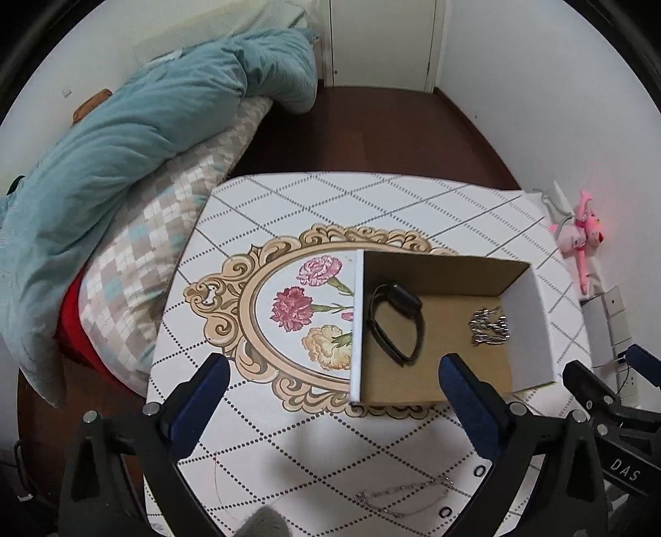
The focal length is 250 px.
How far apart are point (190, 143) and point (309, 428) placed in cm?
47.8

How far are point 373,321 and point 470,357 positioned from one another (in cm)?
10.8

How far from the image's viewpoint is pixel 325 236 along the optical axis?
0.972ft

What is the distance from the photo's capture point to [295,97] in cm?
71.7

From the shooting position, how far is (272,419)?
20.0 cm

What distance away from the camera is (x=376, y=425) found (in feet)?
0.64

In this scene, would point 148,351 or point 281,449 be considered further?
point 148,351

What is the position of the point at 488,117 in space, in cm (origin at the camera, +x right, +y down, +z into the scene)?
(87.8, -91.9, 100.8)

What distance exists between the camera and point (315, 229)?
302 mm

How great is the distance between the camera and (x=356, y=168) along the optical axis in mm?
1055

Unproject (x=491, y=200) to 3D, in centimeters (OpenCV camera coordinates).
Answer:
(25.1, -12.7, 33.0)

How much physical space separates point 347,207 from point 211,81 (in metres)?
0.36

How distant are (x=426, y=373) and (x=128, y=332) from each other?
34.2cm

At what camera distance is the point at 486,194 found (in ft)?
1.10

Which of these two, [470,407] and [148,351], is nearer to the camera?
[470,407]

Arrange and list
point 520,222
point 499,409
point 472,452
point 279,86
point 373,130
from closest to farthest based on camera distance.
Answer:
point 499,409 → point 472,452 → point 520,222 → point 279,86 → point 373,130

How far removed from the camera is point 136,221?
0.928 feet

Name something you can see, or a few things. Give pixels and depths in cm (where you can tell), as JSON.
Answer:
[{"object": "teal duvet", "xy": [145, 124], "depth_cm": 24.7}, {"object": "open cardboard box", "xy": [533, 318], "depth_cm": 18.2}, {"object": "table", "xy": [331, 207], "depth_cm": 32.1}, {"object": "black wristband", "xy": [395, 322], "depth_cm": 24.1}, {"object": "thin silver chain", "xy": [405, 496]}]
